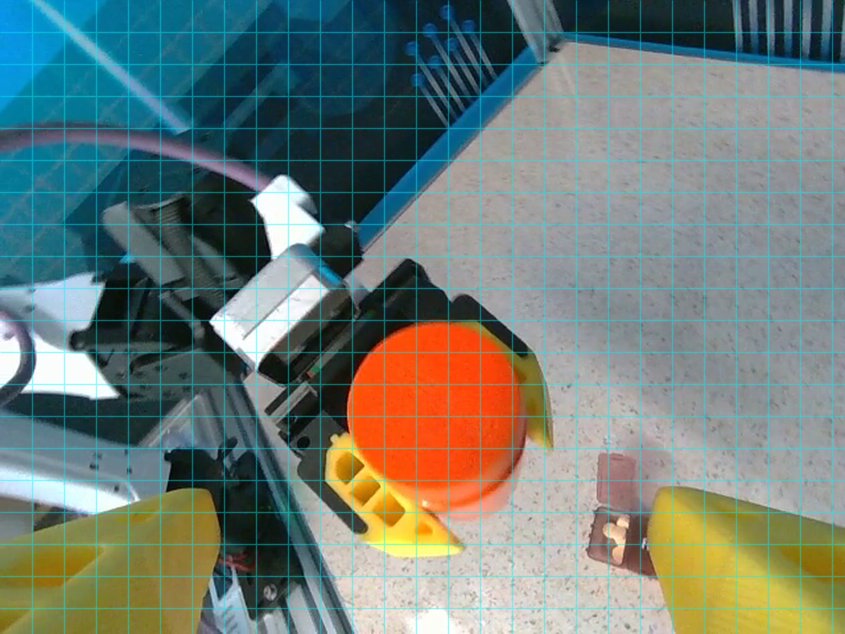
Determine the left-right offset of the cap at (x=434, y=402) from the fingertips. That's 0.1 cm right.
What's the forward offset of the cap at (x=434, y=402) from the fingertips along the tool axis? 5.1 cm or so.
